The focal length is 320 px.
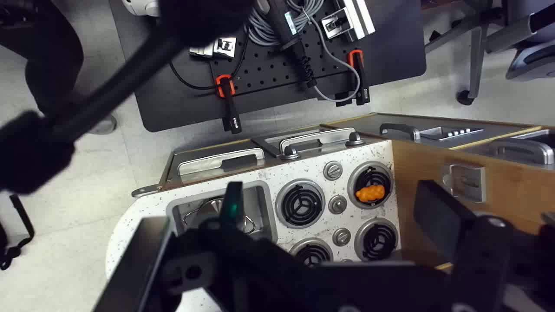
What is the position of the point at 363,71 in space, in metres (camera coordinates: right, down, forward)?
(0.170, -0.169, 0.629)

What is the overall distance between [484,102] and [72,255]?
2005mm

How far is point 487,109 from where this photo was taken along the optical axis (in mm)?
1623

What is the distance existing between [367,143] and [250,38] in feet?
1.40

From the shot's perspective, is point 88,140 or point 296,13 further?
point 88,140

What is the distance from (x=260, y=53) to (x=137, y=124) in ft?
2.57

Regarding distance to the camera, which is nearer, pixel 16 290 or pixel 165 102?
pixel 165 102

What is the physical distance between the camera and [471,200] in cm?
61.8

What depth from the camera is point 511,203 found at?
1.764 ft

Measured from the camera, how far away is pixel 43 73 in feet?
2.99

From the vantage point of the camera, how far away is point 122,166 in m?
1.25

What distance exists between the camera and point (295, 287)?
7.6 centimetres

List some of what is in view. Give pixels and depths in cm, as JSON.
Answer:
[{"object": "pot", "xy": [211, 209], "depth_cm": 82.0}]

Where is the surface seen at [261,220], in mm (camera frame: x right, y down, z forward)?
(-43, 169, 848)

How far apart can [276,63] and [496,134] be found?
51.7 cm

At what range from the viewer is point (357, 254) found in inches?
35.03

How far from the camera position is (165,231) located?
4.08 inches

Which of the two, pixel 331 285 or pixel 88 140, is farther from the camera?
pixel 88 140
